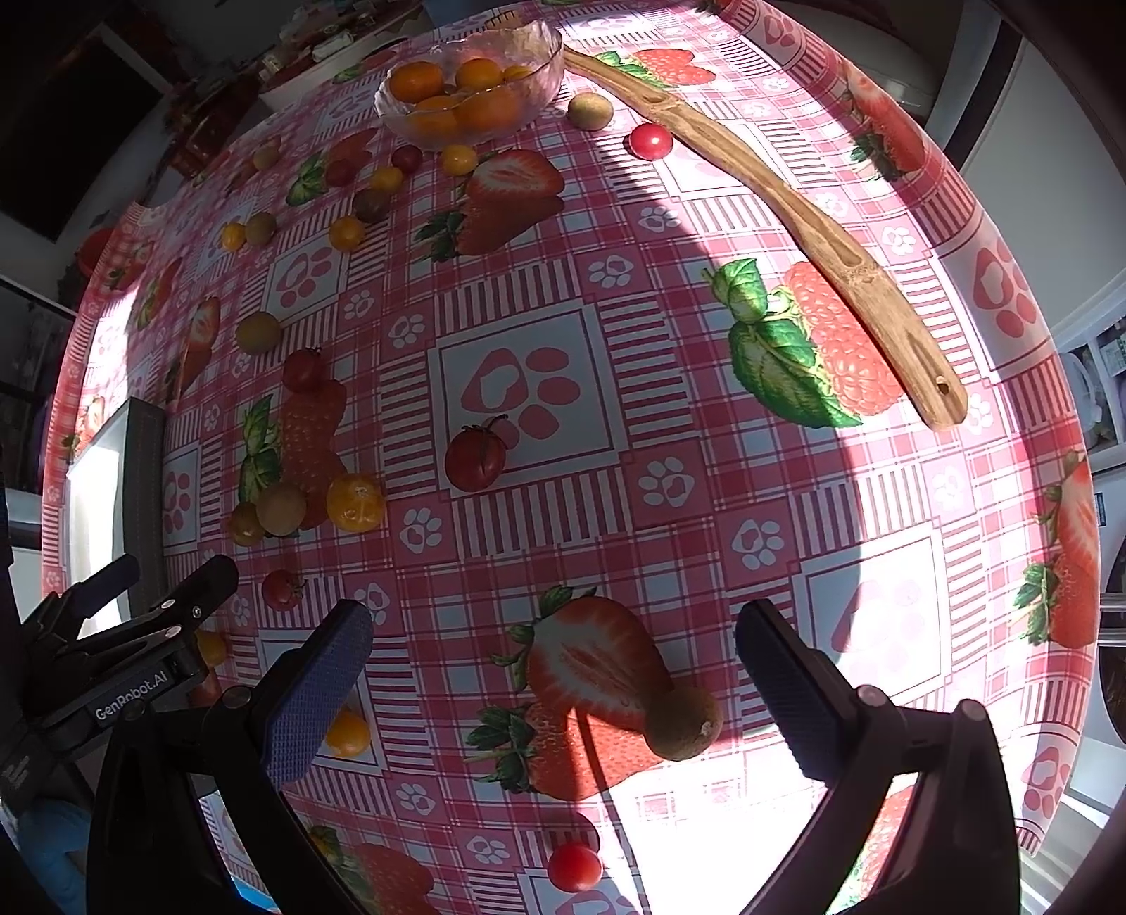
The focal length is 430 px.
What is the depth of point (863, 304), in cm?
13.8
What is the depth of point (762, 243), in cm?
16.0
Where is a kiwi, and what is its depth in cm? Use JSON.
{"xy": [683, 722], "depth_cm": 11.9}
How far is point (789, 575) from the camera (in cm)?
13.9
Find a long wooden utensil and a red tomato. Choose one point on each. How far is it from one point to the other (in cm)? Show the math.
Long wooden utensil: pixel (796, 226), depth ≈ 15.1 cm
Red tomato: pixel (476, 458), depth ≈ 15.2 cm
Gap across the image ≈ 17.7 cm
Depth gap = 15.2 - 15.1 = 0.1 cm
Straight-line distance = √(gap across the image² + depth gap²) = √(17.7² + 0.1²) = 17.7 cm
